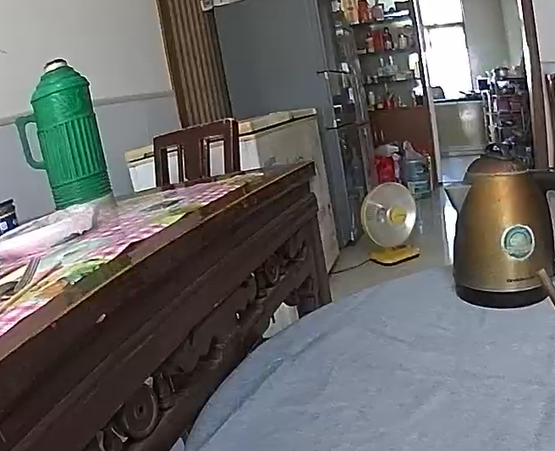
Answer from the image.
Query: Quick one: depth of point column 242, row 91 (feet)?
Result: 10 feet.
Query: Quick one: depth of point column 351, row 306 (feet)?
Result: 3 feet.
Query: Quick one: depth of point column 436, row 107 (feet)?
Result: 16 feet.
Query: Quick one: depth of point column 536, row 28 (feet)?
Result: 13 feet.
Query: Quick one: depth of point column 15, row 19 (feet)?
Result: 5 feet.
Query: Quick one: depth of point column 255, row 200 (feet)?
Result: 3 feet.
